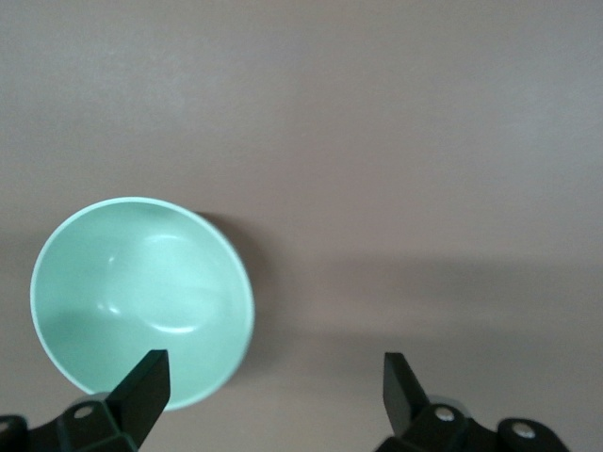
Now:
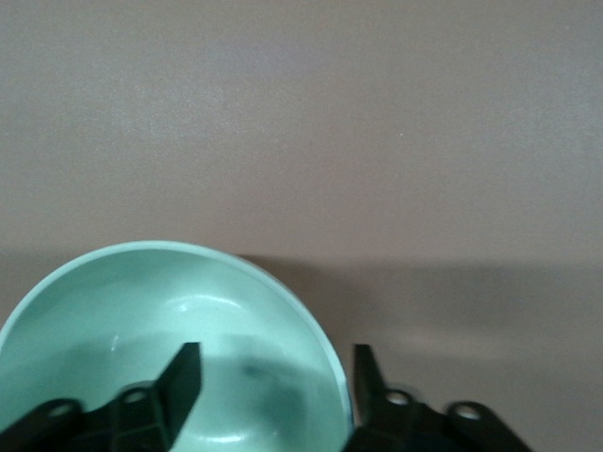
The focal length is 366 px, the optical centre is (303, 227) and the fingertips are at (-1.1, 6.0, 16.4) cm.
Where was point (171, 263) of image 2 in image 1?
[150, 211]
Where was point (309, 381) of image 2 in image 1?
[234, 301]
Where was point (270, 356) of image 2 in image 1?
[214, 280]
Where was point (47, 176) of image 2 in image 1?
[61, 153]
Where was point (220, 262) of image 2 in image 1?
[184, 215]
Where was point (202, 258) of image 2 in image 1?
[172, 211]
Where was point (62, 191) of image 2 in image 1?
[72, 163]
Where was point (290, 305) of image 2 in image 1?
[227, 253]
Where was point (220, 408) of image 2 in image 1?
[176, 310]
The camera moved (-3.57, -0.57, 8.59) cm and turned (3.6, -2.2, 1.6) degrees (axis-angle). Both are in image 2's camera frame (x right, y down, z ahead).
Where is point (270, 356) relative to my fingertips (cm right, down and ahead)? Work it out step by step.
Match in image 1: (214, 280)
Lens distortion: small
Corrected for the turn = (214, 280) rotated by (-3.6, 2.2, -1.6) degrees = (230, 305)
Disparity in y = 305 - 356 = -51 px
Pixels from centre = 305 - 227 = 78 px
Depth = (focal length * move down - pixels from centre * move ahead) / disparity = (366 * (-0.57) - 78 * 8.59) / (-51) = (-208.62 - 670.02) / (-51) = -878.64 / (-51) = 17.2 cm
Right of the camera = (x - centre x) * depth / focal length = (270 - 303) * 17.2 / 366 = -1.6 cm
Down from the camera = (y - centre y) * depth / focal length = (356 - 227) * 17.2 / 366 = 6.1 cm
Offset = (right, down, depth) - fingertips = (-1.6, 6.1, 17.2) - (-1.1, 6.0, 16.4) = (-0.5, 0.1, 0.8) cm
Between the fingers? maybe
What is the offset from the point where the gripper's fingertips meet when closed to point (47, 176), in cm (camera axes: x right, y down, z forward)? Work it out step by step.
Match in image 1: (61, 153)
Lens distortion: small
Corrected for the turn = (61, 153) rotated by (-3.6, 2.2, -1.6) degrees = (81, 184)
Disparity in x = 81 - 47 = 34 px
Pixels from centre = 81 - 303 = -222 px
Depth = (focal length * move right - pixels from centre * move ahead) / disparity = (366 * (-3.57) - (-222) * 8.59) / 34 = (-1306.62 - (-1906.98)) / 34 = 600.36 / 34 = 17.7 cm
Right of the camera ~ -12.6 cm
Down from the camera ~ -2.5 cm
Offset = (right, down, depth) - fingertips = (-12.6, -2.5, 17.7) - (-1.1, 6.0, 16.4) = (-11.5, -8.5, 1.3) cm
Between the fingers? no
